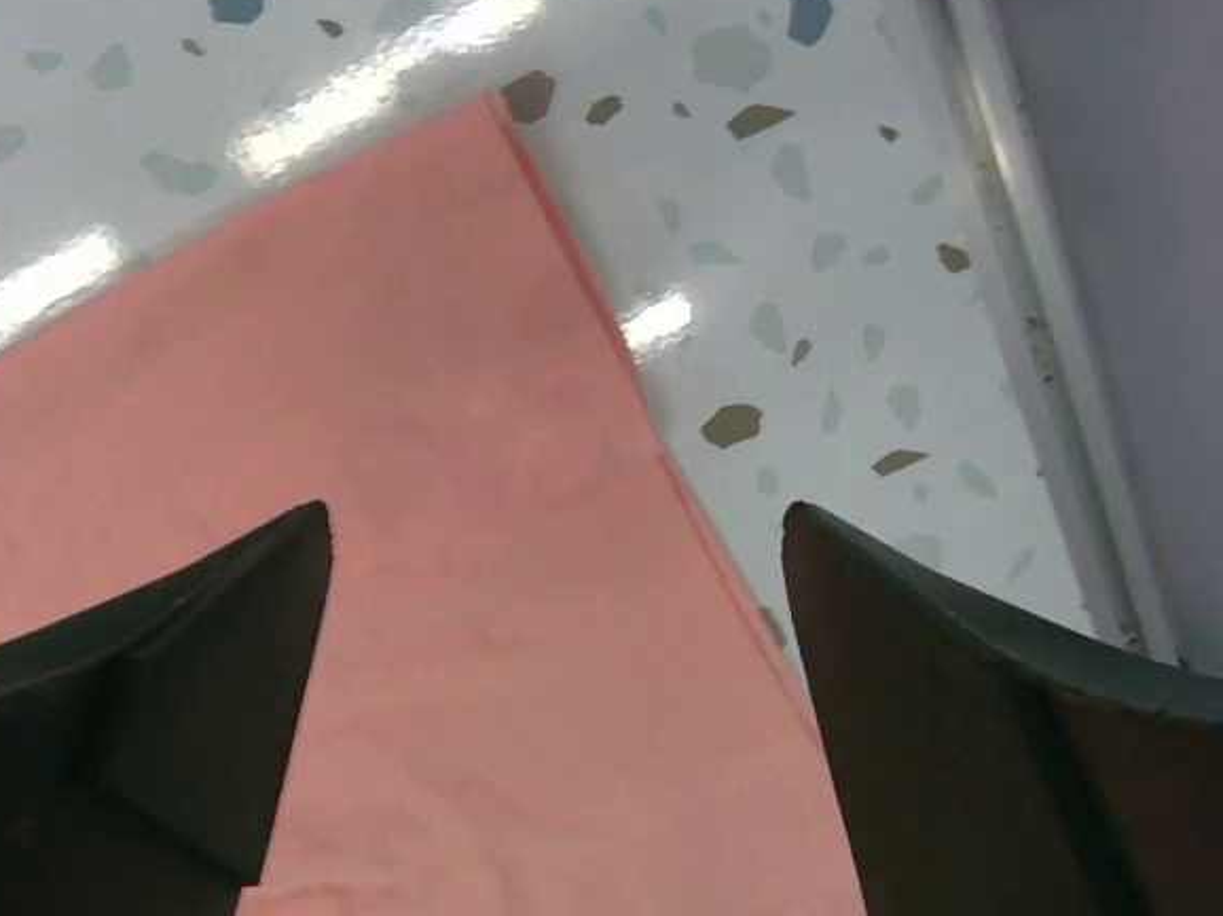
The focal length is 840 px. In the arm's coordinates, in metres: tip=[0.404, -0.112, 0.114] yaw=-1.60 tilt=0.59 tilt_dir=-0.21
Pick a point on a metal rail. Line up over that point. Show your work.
Metal rail: at (1054, 324)
Going straight down, the gripper lands at: (517, 380)
Gap right in the image ~ 0.184 m
Gap up in the image ~ 0.010 m
Image right, in the arm's axes = (cos(yaw), sin(yaw)) = (cos(-1.60), sin(-1.60)) = (-0.029, -1.000)
Image up, in the arm's axes = (-sin(yaw), cos(yaw)) = (1.000, -0.029)
Move = gap right * image right + gap up * image up = 0.184 * (-0.029, -1.000) + 0.010 * (1.000, -0.029) = (0.005, -0.184) m
New position = tip + move = (0.404, -0.112) + (0.005, -0.184) = (0.409, -0.296) m
Distance to move = sqrt(0.005**2 + (-0.184)**2) = 0.184 m
Lined up already (within 0.02 m)? 0.184 >= 0.02, so no
